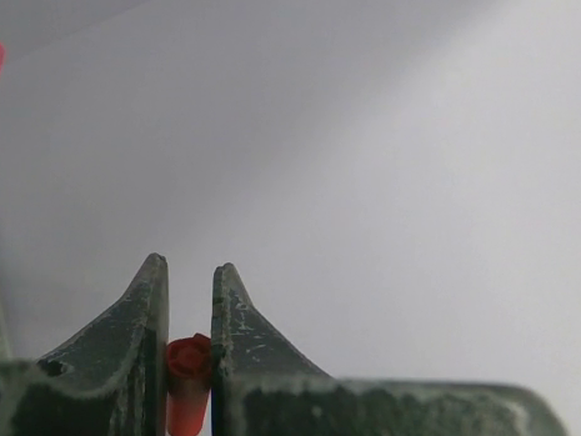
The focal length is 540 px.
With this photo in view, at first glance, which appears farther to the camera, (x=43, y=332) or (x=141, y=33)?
(x=141, y=33)

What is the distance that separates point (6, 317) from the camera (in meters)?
0.729

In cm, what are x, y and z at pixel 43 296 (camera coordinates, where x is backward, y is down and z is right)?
(-73.3, 11.3, -35.3)

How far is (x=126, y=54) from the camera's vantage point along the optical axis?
773 mm

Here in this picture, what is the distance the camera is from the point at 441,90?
72.6 cm

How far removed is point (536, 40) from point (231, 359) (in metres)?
0.759

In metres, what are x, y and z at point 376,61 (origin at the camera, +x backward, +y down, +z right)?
(-0.738, -0.209, 0.113)

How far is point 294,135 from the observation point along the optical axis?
0.734 metres

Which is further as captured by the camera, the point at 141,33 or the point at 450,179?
the point at 141,33

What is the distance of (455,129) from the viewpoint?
0.718 metres

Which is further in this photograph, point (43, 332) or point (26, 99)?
point (26, 99)

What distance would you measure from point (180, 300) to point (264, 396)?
0.265 ft

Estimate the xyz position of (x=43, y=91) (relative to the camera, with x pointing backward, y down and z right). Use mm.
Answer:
(-777, -193, -377)

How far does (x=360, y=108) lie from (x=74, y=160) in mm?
413

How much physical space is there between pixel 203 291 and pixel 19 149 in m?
0.767

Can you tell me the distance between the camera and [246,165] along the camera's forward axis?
2.406 feet

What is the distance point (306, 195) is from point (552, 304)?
1.048 feet

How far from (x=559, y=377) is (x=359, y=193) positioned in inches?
12.41

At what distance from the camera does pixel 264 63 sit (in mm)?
752

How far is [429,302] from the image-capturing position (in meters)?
0.691

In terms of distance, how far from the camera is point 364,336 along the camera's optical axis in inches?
27.20
